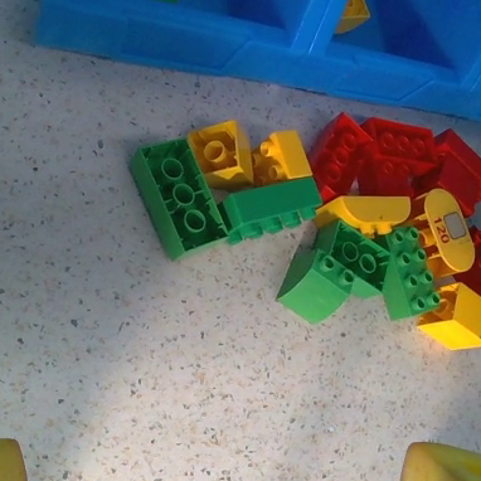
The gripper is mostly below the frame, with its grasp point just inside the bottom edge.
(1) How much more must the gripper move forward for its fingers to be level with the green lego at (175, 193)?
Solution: Roughly 20.8 cm.
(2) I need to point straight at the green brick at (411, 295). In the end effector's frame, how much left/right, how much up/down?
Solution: 13.7 cm right; 8.5 cm down.
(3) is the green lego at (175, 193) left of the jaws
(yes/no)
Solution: Yes.
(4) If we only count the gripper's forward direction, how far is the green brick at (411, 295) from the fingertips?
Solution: Roughly 23.3 cm.
